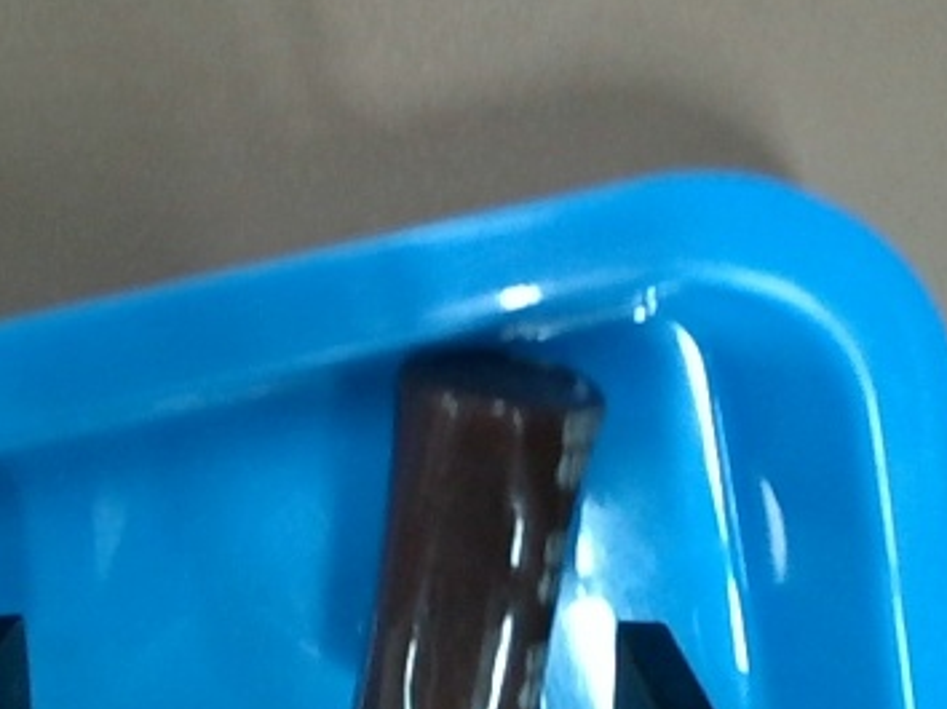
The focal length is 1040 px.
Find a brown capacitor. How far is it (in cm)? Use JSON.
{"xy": [472, 589], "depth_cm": 13.7}
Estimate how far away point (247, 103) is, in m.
0.152
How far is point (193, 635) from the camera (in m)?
0.166
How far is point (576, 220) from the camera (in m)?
0.125
